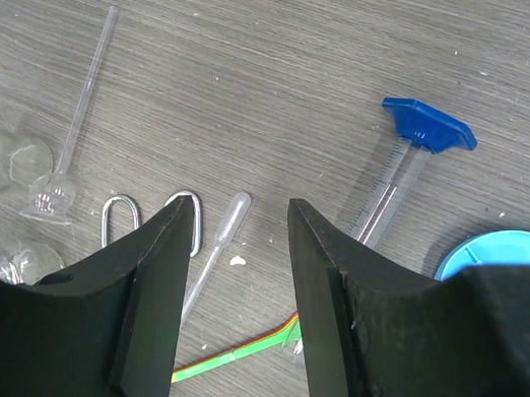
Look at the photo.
Input: In gripper-forward terms, how far away is the pipette located at (241, 204) from the tips? No need to be exact. Reply in plain English.
Output: Counting only the direction the gripper points, the pipette located at (241, 204) is ahead of the jaw tips by 69 mm.
